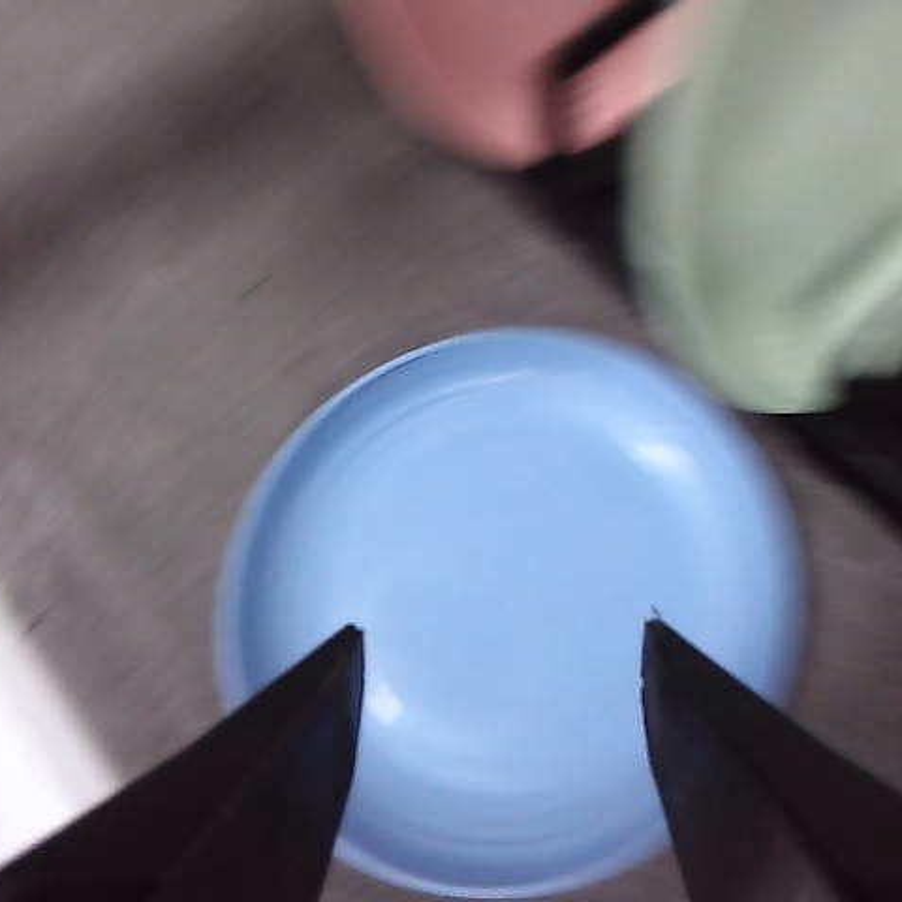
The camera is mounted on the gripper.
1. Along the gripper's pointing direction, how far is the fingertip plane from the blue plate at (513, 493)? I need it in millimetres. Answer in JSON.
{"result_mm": 200}
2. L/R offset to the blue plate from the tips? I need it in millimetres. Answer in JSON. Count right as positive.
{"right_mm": 6}
